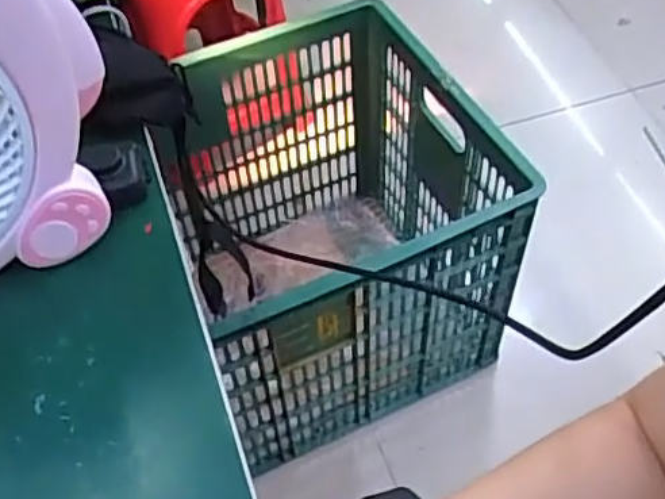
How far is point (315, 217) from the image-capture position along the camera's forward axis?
1410 mm

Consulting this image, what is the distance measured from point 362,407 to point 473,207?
0.34 m

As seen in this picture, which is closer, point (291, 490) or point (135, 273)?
point (135, 273)

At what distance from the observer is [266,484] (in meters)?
1.14

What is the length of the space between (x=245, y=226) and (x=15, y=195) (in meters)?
0.91

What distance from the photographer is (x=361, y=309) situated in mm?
977

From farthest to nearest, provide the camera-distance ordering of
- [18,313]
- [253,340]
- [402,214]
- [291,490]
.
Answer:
1. [402,214]
2. [291,490]
3. [253,340]
4. [18,313]

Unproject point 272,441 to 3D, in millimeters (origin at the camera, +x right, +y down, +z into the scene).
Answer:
(-86, 277, 1119)

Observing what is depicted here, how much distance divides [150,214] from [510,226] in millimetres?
560

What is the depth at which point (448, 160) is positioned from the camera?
1.13m

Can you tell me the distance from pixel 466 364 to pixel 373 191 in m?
0.36

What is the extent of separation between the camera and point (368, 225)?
140.3 cm

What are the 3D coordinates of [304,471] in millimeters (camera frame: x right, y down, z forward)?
(-41, 333, 1160)

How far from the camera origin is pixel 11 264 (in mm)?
514

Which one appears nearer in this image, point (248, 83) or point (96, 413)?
point (96, 413)

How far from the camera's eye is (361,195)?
4.662 feet

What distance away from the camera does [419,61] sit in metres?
1.12

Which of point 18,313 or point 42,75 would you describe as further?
point 18,313

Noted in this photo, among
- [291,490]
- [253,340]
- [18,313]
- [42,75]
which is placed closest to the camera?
[42,75]

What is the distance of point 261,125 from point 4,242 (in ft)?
2.65

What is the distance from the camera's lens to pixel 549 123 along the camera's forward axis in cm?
147.4

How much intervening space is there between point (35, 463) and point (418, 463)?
0.82 metres

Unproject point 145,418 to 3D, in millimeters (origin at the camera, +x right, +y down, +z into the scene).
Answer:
(-111, 100, 463)
